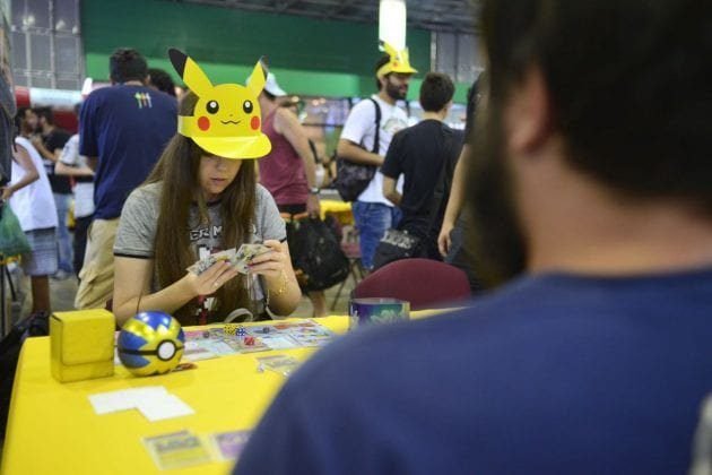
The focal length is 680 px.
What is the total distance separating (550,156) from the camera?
0.46m

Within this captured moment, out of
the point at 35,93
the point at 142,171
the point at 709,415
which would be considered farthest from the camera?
the point at 35,93

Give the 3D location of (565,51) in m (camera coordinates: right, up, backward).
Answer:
(0.13, 0.12, -0.42)

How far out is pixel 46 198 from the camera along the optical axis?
4.75m

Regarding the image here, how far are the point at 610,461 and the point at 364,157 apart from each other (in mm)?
3631

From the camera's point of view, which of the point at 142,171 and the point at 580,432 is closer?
the point at 580,432

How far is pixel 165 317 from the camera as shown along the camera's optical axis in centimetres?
144

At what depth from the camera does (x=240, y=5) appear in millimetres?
11969

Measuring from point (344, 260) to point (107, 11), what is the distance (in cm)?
901

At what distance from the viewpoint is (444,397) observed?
41cm

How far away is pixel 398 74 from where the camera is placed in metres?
3.95

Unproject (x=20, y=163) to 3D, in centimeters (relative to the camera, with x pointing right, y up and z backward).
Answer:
(-222, 49, -448)

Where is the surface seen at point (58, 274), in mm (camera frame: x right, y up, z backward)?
(-2929, -361, -6652)

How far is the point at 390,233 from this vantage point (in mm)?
3418

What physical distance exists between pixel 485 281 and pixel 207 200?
1.68m

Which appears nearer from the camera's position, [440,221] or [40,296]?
[440,221]

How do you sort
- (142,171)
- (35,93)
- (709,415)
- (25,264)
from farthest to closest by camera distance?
1. (35,93)
2. (25,264)
3. (142,171)
4. (709,415)

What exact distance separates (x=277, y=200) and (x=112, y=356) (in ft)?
7.71

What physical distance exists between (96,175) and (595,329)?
11.0 ft

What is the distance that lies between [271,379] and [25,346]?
68 centimetres

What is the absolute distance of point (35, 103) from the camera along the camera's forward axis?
10.4 metres

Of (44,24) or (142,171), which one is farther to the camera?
(44,24)

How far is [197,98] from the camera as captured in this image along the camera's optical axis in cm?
212
